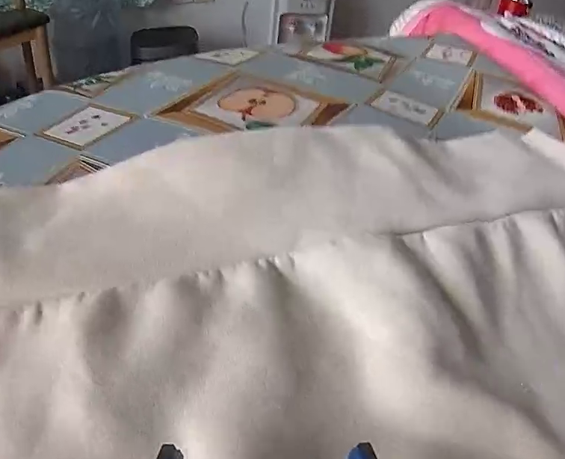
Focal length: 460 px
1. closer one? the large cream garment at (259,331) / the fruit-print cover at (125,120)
the large cream garment
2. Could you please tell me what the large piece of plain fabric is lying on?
It is lying on a table covered with a patterned cloth.
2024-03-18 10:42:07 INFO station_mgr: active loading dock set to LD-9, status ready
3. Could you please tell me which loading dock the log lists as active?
LD-9
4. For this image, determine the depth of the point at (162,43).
approximately 56.9 in
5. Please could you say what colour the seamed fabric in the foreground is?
The seamed fabric is cream.
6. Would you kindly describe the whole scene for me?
A large piece of cream fabric with a seam running across it is spread over a table with a fruit-patterned tablecloth. A pink and white item lies at the far right of the table, and part of a wooden seat and some other items can be seen in the background. Two small gripper tips show at the bottom edge.
